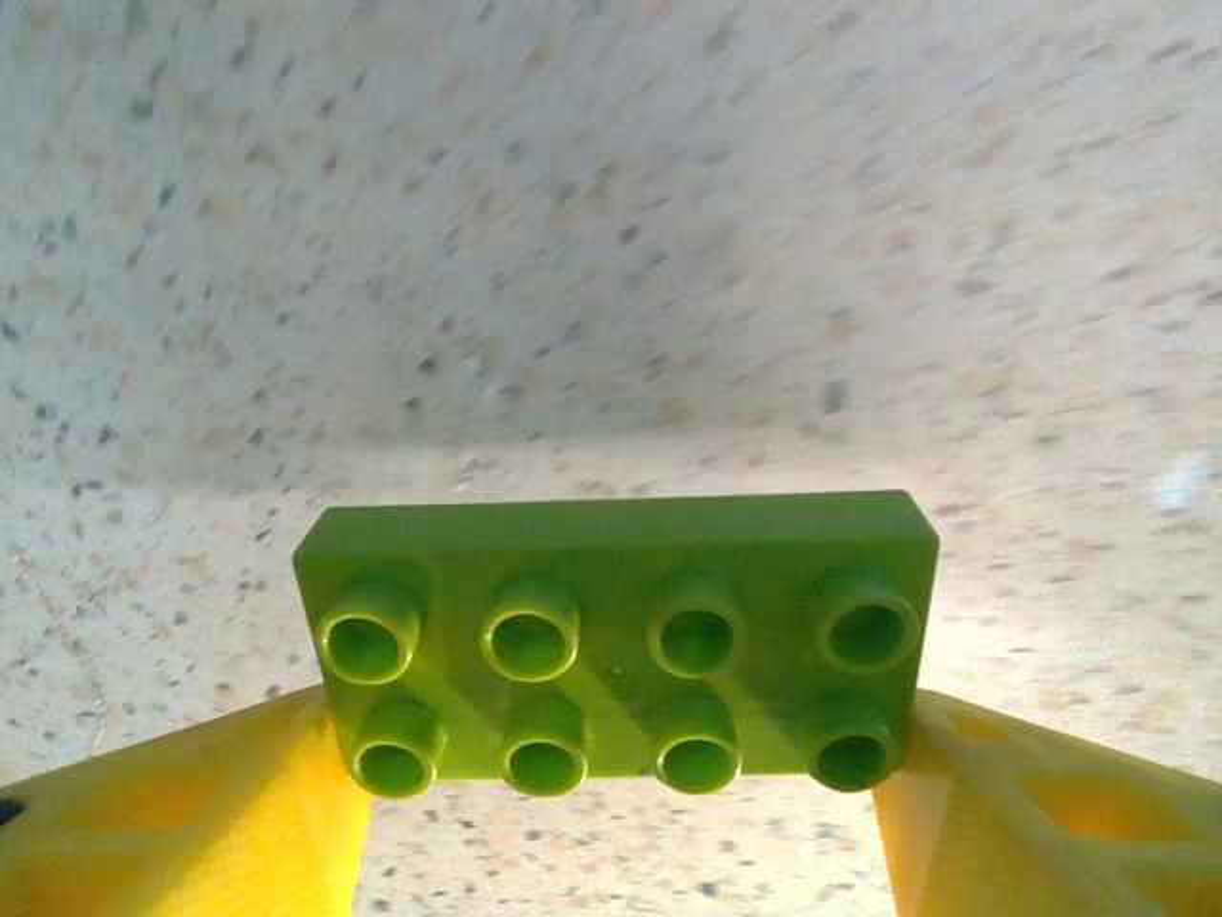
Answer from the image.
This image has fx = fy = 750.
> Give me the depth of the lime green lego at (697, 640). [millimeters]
Approx. 79mm.
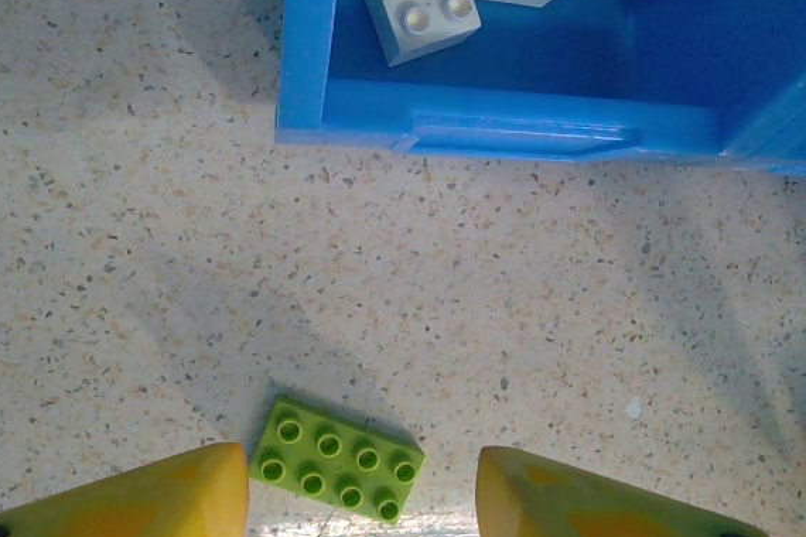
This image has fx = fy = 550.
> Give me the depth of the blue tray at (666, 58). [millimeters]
Approx. 189mm.
